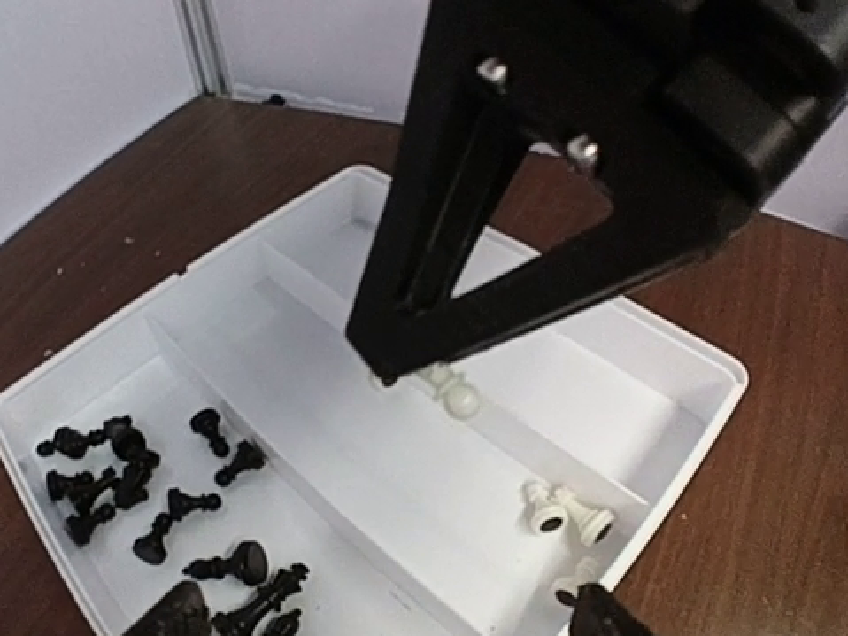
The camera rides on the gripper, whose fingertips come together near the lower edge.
The side offset from the fingertips to the white pawn at pixel (547,516) works out to 6.5 cm to the right.
Depth-wise, along the approach, the white pawn at pixel (547,516) lies in front of the fingers by 11.1 cm.
The Euclidean distance from the gripper fingertips to the white divided tray at pixel (393,495) is 16.7 cm.
